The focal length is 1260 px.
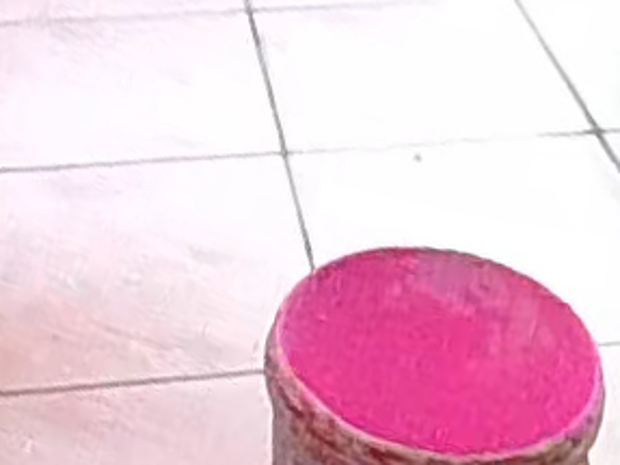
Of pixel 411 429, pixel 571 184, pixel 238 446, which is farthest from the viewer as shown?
pixel 571 184

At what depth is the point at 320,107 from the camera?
1.597 m

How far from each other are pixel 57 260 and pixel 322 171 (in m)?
0.271

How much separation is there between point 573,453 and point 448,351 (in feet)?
0.275

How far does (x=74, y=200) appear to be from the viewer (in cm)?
108.7

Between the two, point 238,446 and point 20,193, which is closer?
point 238,446

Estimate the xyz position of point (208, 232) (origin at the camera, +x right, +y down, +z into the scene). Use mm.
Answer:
(-87, 0, 1083)

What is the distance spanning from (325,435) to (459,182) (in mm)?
550

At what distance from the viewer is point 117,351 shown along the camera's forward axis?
971 millimetres

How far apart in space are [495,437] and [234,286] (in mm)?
472

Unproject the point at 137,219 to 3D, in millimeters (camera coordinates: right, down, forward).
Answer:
(-148, -11, 1075)

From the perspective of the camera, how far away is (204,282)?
1.054 m

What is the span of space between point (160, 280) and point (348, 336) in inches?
15.60

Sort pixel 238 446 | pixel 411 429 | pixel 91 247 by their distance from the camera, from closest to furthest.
pixel 411 429, pixel 238 446, pixel 91 247

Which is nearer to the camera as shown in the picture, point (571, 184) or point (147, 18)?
point (571, 184)

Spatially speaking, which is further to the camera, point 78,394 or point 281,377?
point 78,394

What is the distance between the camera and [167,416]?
900 mm

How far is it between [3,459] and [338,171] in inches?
17.39

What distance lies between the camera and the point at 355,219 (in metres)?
1.127

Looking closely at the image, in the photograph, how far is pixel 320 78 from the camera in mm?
1563

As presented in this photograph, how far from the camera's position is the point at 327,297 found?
2.283ft

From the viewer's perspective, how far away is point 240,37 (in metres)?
1.416

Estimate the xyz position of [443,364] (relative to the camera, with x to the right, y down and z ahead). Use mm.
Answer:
(71, 70, 668)
